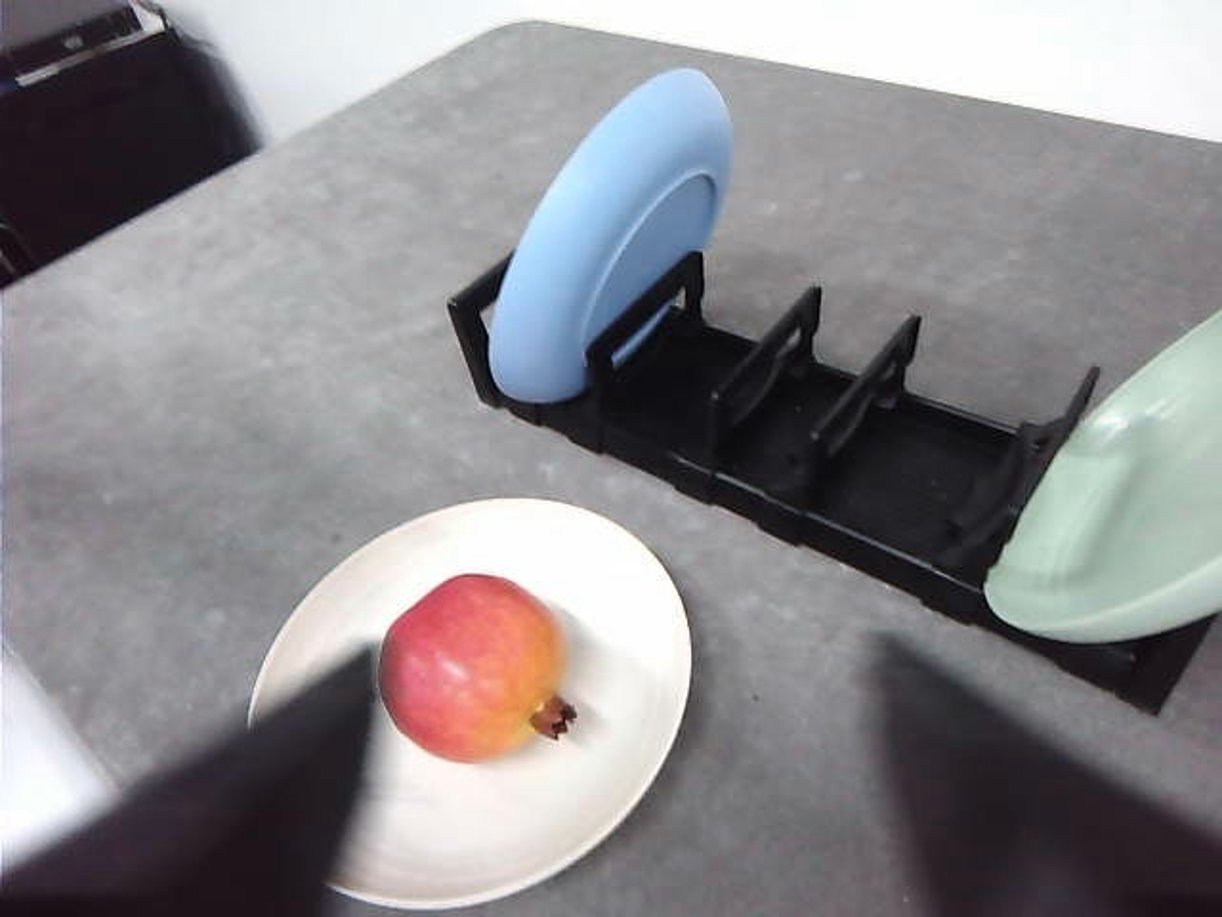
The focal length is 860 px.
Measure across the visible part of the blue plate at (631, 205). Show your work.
Physical size ≈ 18.6 cm
Edges: (493, 370), (723, 99)
Apparent size = √((723 − 493)² + (370 − 99)²) = 355 px
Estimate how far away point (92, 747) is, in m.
0.422
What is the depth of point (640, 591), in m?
0.425
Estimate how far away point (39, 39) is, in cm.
139.7
